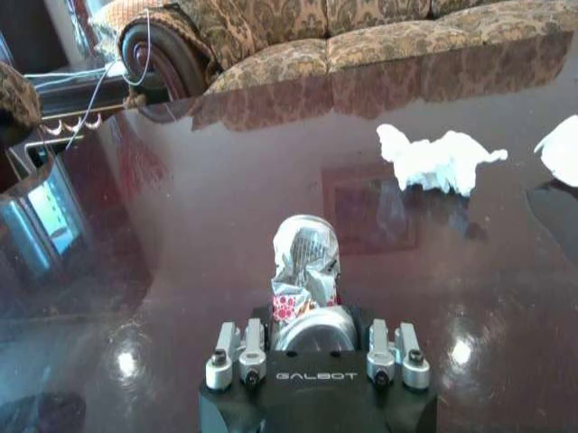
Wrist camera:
How far do you reckon the crushed can at (305,270) is from point (352,295)? I need it in cm. Just the number.
6.0
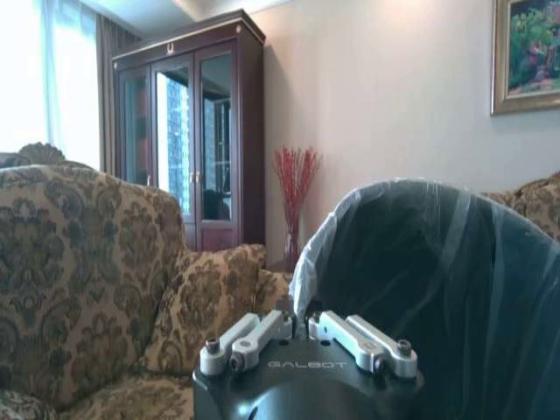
How far do you reckon point (443,128) is from the trash bin at (437,297)? I need it in cm. Just the number.
221.4
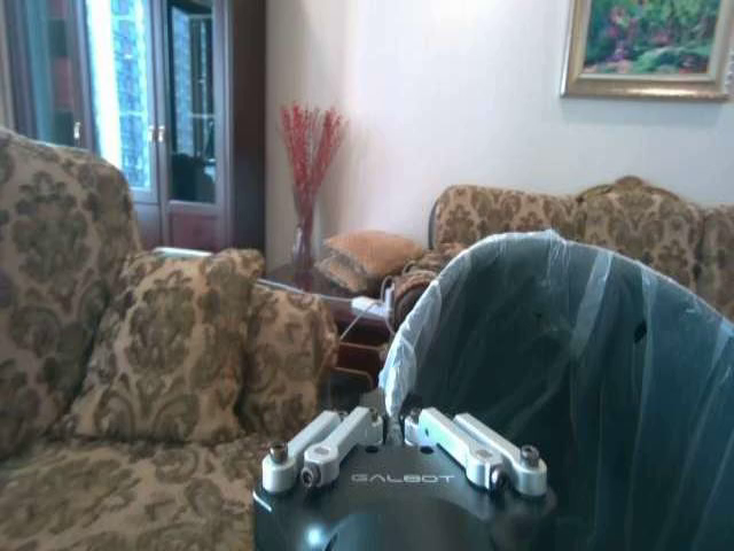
How far do you reckon point (59,361) is from the bin at (574,379)? I need it in cm. Just the number.
113.1
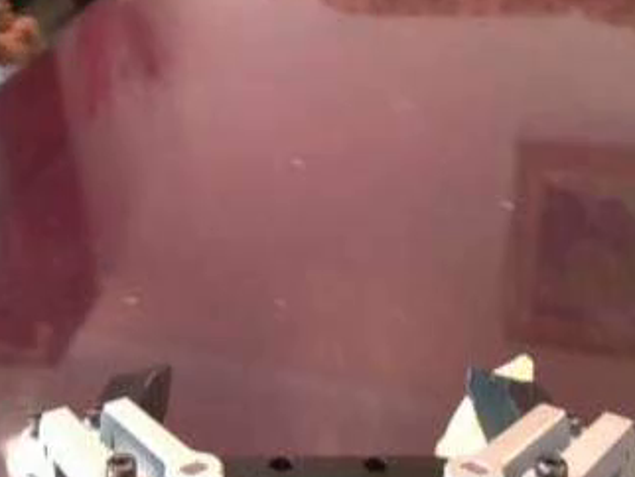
How far do you reckon point (490,42) is from point (10,158)? I need it in cm. Just the number.
35.0
